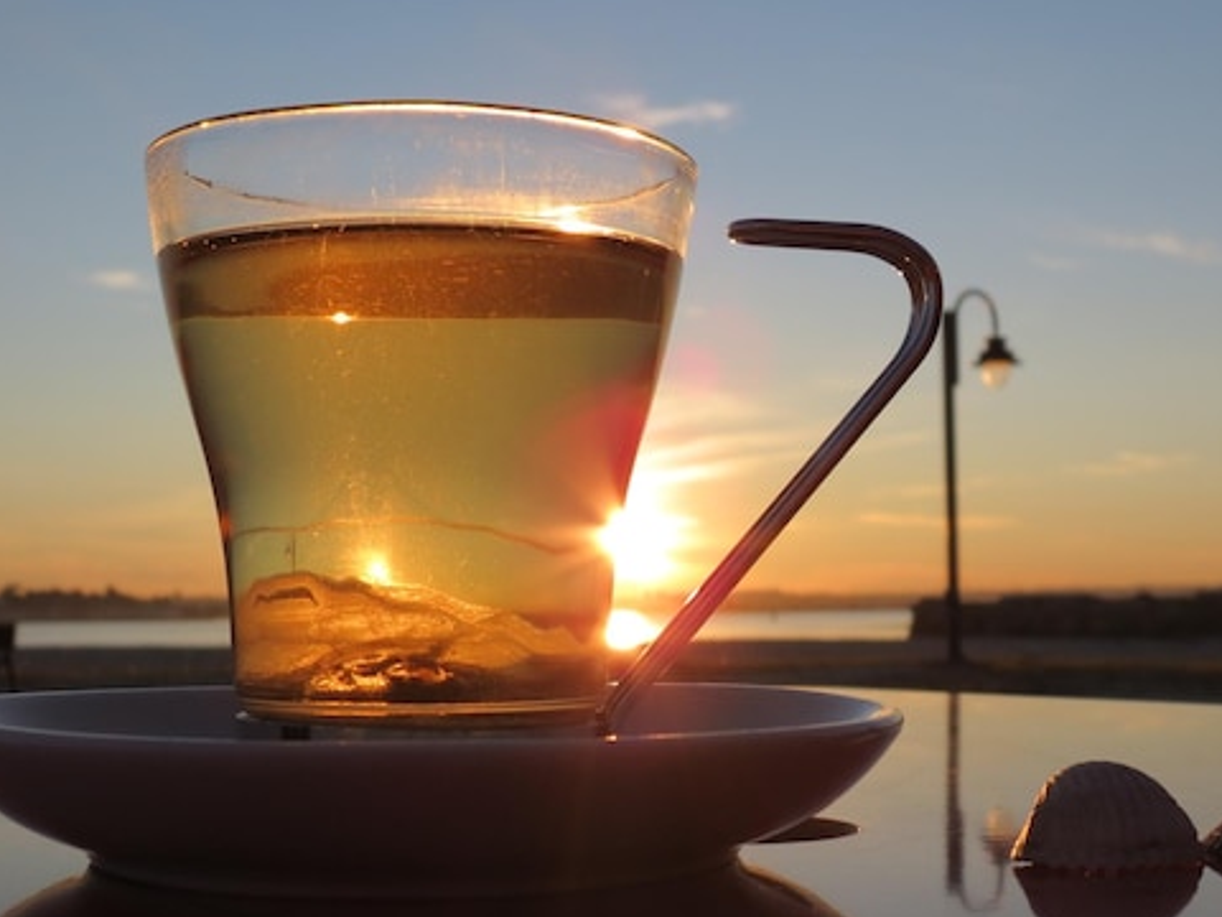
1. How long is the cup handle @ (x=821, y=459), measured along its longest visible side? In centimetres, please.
9.0 cm
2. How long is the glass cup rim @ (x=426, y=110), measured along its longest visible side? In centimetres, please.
8.8 cm
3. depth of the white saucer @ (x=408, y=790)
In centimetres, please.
32.0 cm
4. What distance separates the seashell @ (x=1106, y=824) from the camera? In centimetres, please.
36.4 cm
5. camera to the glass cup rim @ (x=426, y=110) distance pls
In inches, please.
15.9 in
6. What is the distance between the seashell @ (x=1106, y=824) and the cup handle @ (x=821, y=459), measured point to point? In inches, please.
2.7 in
